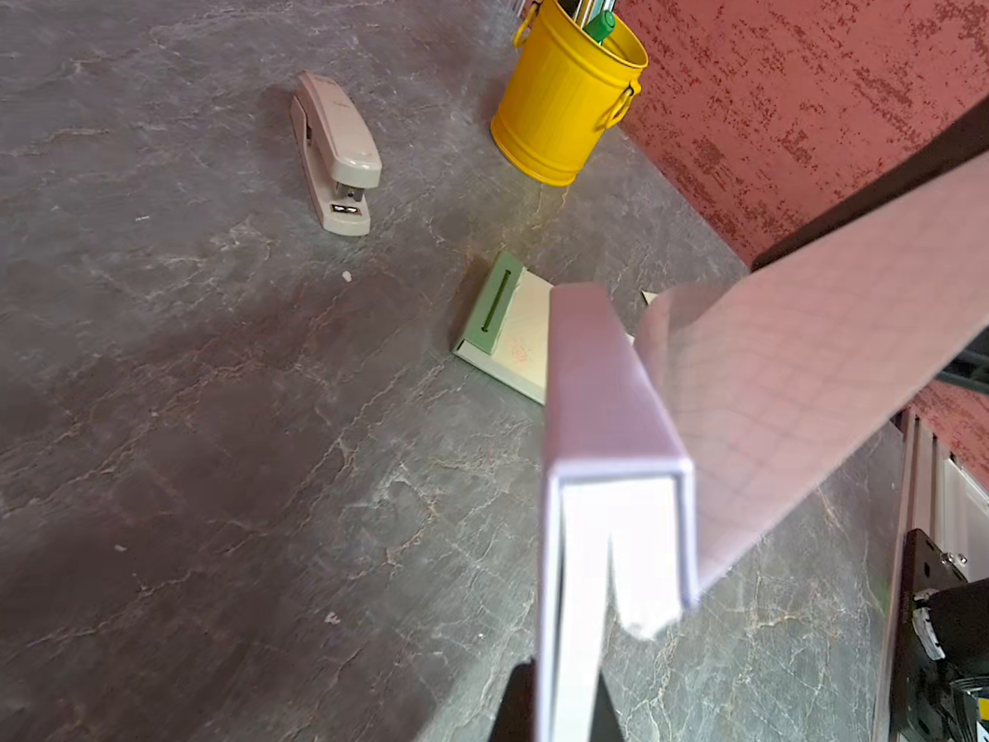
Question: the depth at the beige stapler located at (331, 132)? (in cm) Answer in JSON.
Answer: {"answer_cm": 29.3}

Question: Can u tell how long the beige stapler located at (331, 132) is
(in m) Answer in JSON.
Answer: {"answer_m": 0.098}

